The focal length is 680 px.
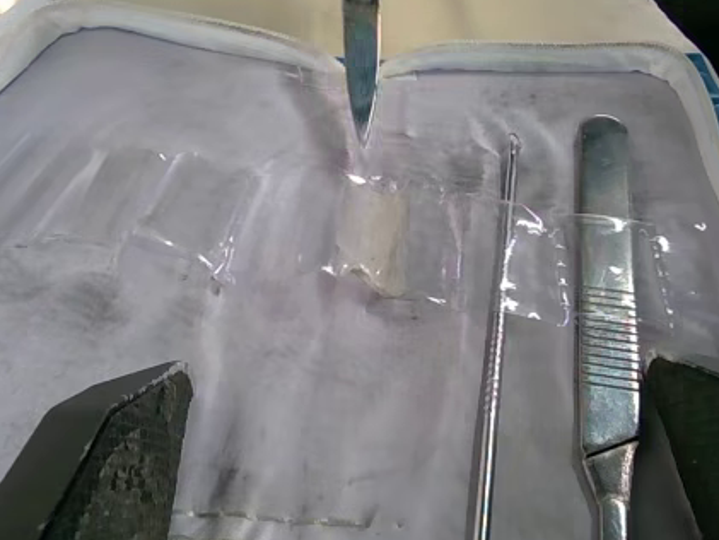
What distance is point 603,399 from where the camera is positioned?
3.92 inches

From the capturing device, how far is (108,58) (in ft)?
0.594

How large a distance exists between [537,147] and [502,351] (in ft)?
0.189

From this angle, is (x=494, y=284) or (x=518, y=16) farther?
(x=518, y=16)

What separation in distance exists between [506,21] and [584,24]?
2.3cm

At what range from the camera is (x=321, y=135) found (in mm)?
153

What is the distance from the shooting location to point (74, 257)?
124 millimetres

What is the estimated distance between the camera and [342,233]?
0.128 meters

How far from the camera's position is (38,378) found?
0.107 m

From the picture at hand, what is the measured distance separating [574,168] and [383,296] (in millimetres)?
54

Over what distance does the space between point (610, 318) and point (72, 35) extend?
6.40 inches

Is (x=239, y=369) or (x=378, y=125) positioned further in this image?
(x=378, y=125)

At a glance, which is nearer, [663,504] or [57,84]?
[663,504]

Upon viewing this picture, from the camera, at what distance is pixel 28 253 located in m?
0.124

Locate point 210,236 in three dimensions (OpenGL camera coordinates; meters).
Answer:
(-0.028, 0.006, -0.128)

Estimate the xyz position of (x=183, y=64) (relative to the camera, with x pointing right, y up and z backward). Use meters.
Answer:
(-0.047, 0.054, -0.182)

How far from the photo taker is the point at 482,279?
120 mm

